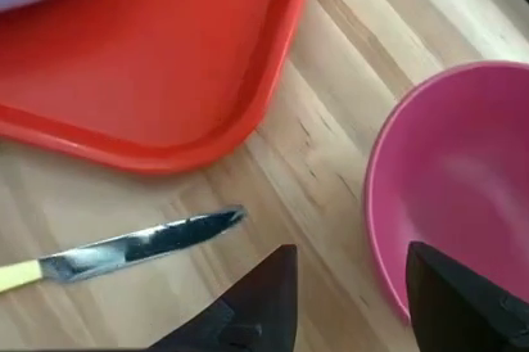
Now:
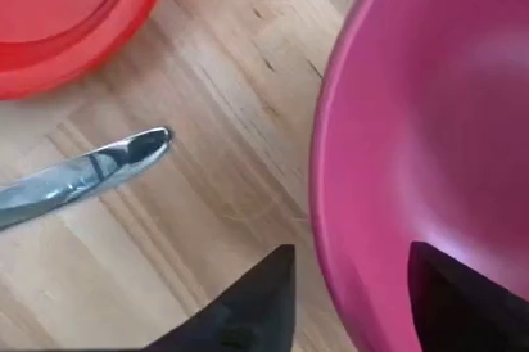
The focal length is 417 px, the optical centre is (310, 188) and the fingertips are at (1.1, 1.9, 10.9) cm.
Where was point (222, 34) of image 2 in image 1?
[285, 153]
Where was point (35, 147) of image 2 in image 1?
[150, 213]
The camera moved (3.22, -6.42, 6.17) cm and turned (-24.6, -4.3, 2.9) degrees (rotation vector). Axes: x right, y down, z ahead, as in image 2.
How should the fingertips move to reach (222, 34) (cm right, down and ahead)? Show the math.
Match in image 1: (285, 153)
Lens distortion: small
Without the rotation = (285, 153) rotated by (24.6, 4.3, -2.9) degrees = (308, -46)
Disparity in x = 308 - 222 = 86 px
Pixels from centre = 308 - 310 = -2 px
Depth = (focal length * move right - pixels from centre * move ahead) / disparity = (417 * 3.22 - (-2) * 6.17) / 86 = (1342.74 - (-12.34)) / 86 = 1355.08 / 86 = 15.8 cm
Right of the camera = (x - centre x) * depth / focal length = (222 - 310) * 15.8 / 417 = -3.3 cm
Down from the camera = (y - centre y) * depth / focal length = (34 - 188) * 15.8 / 417 = -5.8 cm
From the fingertips = (right, down, depth) - fingertips = (-3.3, -5.8, 15.8) - (1.1, 1.9, 10.9) = (-4.4, -7.7, 4.9) cm
If I closed now, would that point be between the fingertips? no
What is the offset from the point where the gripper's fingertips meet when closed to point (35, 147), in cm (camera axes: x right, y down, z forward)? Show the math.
Match in image 1: (150, 213)
Lens distortion: small
Without the rotation = (150, 213) rotated by (24.6, 4.3, -2.9) degrees = (173, 36)
Disparity in x = 173 - 35 = 138 px
Pixels from centre = 173 - 310 = -137 px
Depth = (focal length * move right - pixels from centre * move ahead) / disparity = (417 * 3.22 - (-137) * 6.17) / 138 = (1342.74 - (-845.29)) / 138 = 2188.03 / 138 = 15.9 cm
Right of the camera ≈ -10.7 cm
Down from the camera ≈ -1.6 cm
From the fingertips = (right, down, depth) - fingertips = (-10.7, -1.6, 15.9) - (1.1, 1.9, 10.9) = (-11.8, -3.5, 5.0) cm
If I closed now, would that point be between the fingertips? no
